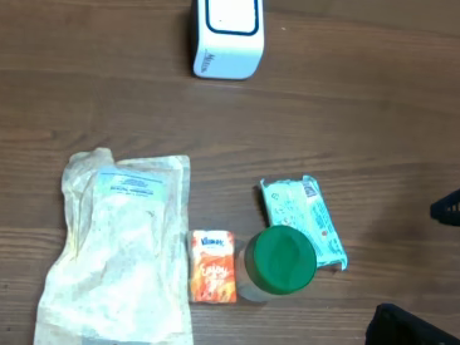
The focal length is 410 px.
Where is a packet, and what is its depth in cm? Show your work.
Location: (211, 242)
Opposite edges: (211, 230), (213, 302)
Apparent size = sqrt((213 - 211)^2 + (302 - 230)^2) = 72 px
True size: about 7.5 cm
Depth = focal length * true size / apparent size = 410 * 7.5 / 72 = 42.7 cm
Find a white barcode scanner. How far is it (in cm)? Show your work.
Location: (228, 0)
Opposite edges: (192, 23), (263, 23)
Apparent size = 263 - 192 = 71 px
True size: about 9.2 cm
Depth = focal length * true size / apparent size = 410 * 9.2 / 71 = 53.1 cm
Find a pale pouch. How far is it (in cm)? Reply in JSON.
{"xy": [113, 311], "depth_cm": 40.3}
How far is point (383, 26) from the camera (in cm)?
68.4
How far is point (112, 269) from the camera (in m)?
0.414
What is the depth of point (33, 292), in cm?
41.7
